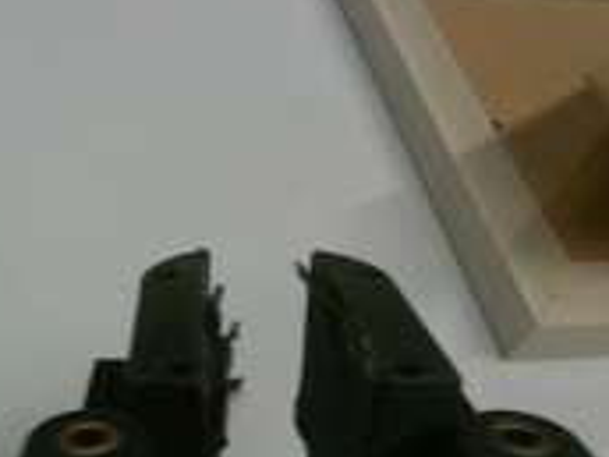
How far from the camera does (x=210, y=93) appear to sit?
0.919 feet

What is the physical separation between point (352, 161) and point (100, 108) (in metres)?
0.09

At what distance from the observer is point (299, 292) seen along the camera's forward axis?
0.753 ft

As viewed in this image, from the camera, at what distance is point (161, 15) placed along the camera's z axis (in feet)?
1.00

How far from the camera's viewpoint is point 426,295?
24.3 cm

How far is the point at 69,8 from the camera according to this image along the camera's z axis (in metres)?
0.29

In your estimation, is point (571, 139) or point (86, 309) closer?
point (86, 309)

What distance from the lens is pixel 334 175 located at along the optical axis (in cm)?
26.9

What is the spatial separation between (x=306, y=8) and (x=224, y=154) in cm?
10.5

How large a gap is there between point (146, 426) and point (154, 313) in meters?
0.02

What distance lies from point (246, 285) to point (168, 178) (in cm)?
4.6

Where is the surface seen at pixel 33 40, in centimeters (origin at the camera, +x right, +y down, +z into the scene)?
(-9.8, -6.8, 27.3)

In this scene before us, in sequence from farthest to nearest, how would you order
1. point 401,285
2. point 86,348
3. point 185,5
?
point 185,5 → point 401,285 → point 86,348

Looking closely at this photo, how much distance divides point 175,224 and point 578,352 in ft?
0.41

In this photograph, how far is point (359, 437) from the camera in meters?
0.08

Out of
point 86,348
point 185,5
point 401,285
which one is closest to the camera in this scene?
point 86,348

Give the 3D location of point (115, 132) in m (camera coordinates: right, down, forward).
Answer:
(-0.063, -0.032, 0.253)

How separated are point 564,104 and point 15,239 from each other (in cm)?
20.8

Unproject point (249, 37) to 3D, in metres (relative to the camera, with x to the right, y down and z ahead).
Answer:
(-0.023, -0.075, 0.311)

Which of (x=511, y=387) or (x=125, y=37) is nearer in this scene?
(x=511, y=387)

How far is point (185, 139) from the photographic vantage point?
260 millimetres

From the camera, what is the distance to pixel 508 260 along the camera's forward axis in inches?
9.29

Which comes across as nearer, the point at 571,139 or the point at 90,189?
the point at 90,189
